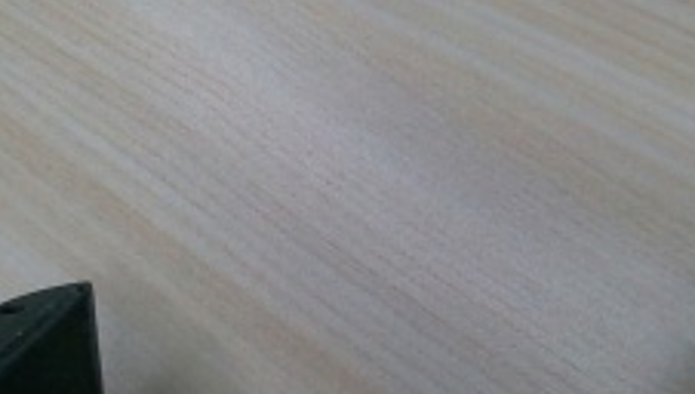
Of point column 333, row 318 and point column 638, row 7, the more distant from the viewpoint is point column 638, row 7.
Point column 364, row 136 and point column 524, row 60 are 3.3 cm apart.
The distance between the camera and point column 524, row 60 comes out to 12.4 cm.
From where the picture was taken, point column 50, row 72 is about 12.6 cm away.
From the viewpoint of this photo, point column 275, row 124 is 11.9 cm away.
The distance between the lens and point column 364, row 136 is 11.8 cm.
The range from the camera to point column 364, row 4 is 13.1 cm.
